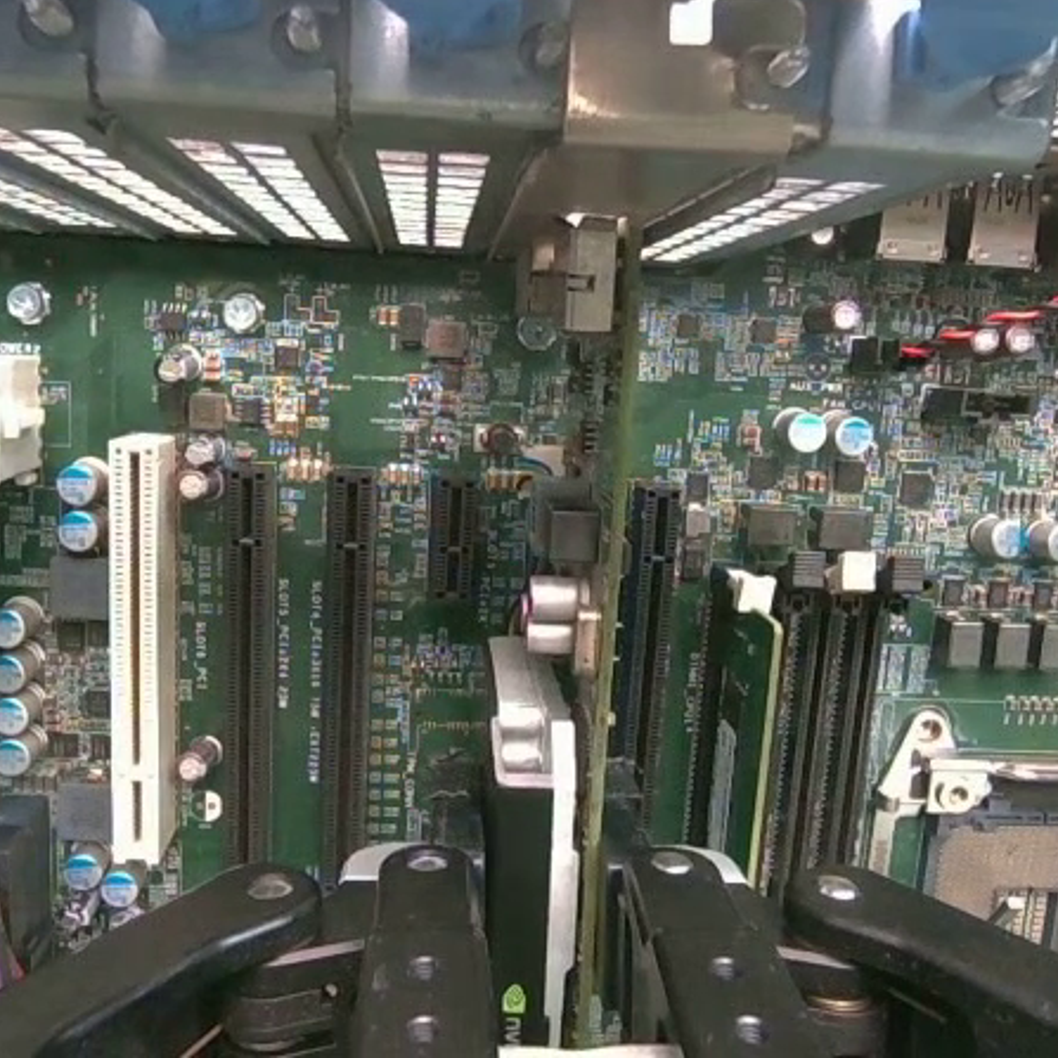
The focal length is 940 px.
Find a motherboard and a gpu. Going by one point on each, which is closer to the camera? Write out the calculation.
Motherboard: pixel (323, 375), depth: about 18.9 cm
Gpu: pixel (533, 801), depth: about 12.2 cm
Compare the depths: 12.2 < 18.9
Closer to the camera: gpu
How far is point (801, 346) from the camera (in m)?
0.19
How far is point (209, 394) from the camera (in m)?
0.19
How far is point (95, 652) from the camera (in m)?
0.20
